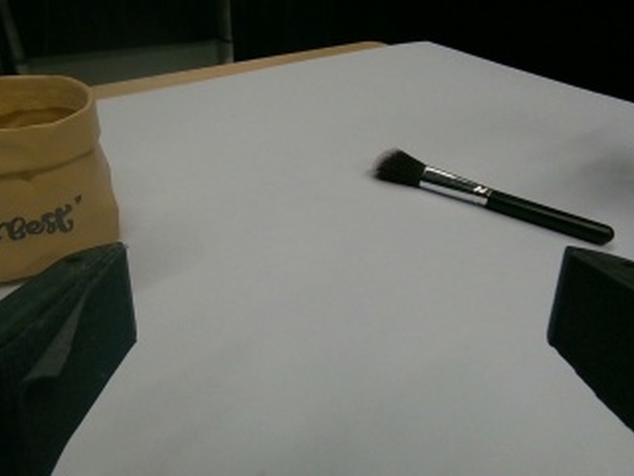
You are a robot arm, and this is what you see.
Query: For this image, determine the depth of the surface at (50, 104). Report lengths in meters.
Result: 0.217 m
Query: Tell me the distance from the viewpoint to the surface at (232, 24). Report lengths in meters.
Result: 1.732 m
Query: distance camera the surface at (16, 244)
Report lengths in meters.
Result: 0.189 m
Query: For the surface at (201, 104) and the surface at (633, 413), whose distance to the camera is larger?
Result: The surface at (201, 104)
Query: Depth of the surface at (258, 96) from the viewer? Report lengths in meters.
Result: 0.427 m
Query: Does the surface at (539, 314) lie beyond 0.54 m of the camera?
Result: No
